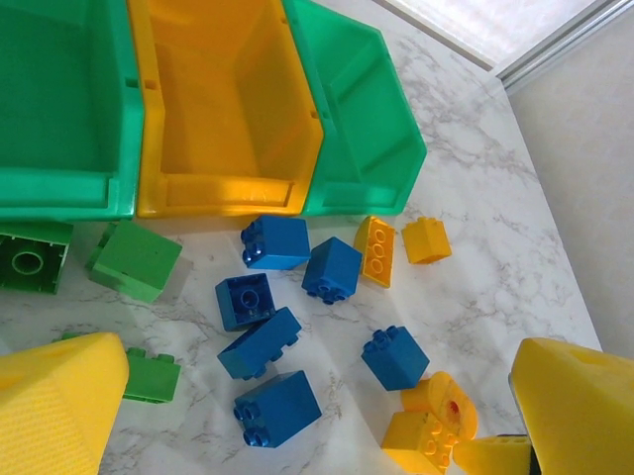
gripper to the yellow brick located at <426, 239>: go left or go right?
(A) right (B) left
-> (A) right
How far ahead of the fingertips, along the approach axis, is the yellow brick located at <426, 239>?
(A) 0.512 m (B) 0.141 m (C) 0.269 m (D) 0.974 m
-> (C) 0.269 m
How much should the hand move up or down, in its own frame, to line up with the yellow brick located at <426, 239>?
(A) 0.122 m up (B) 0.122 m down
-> (B) 0.122 m down
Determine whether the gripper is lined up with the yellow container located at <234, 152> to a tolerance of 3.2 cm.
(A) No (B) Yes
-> (A) No
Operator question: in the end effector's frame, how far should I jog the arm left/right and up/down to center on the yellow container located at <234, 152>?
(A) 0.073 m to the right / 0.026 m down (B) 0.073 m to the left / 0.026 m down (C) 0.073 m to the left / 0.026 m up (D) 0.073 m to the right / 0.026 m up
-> (B) 0.073 m to the left / 0.026 m down
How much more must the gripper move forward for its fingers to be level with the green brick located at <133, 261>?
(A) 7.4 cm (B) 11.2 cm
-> (B) 11.2 cm
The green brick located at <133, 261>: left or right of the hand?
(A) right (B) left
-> (B) left
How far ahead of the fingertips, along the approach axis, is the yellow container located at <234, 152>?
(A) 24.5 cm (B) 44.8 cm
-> (A) 24.5 cm
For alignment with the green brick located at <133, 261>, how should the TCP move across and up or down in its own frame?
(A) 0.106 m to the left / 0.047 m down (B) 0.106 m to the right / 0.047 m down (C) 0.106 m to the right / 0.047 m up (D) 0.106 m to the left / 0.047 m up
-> (A) 0.106 m to the left / 0.047 m down
